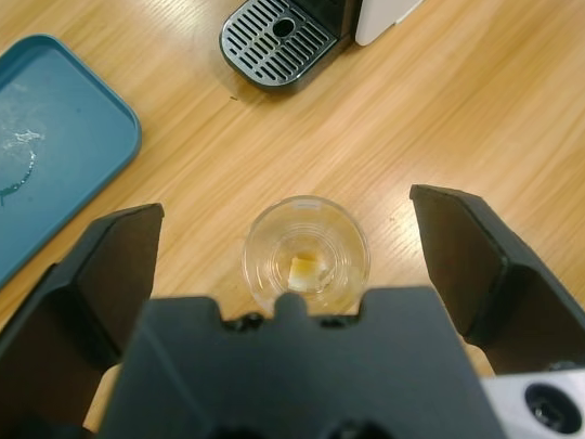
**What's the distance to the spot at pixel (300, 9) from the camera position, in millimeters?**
That's 275 millimeters.

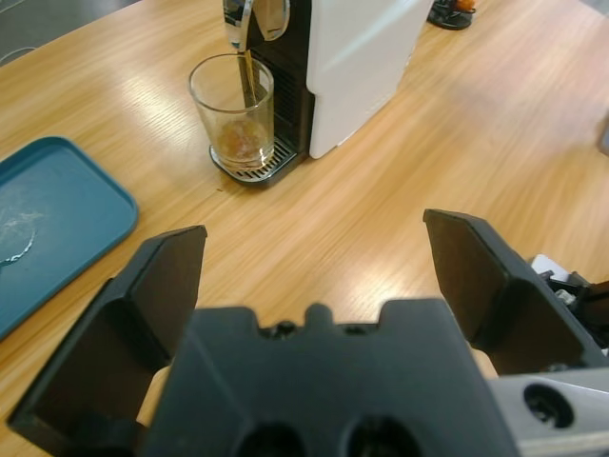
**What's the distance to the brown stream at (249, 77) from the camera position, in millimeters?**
That's 280 millimeters.

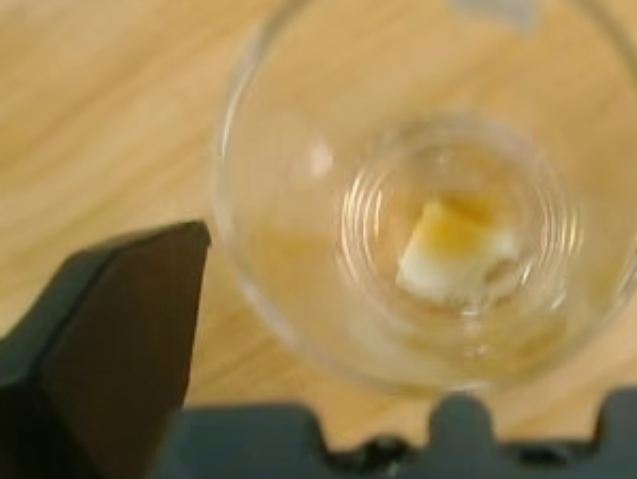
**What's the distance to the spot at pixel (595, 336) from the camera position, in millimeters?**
That's 161 millimeters.

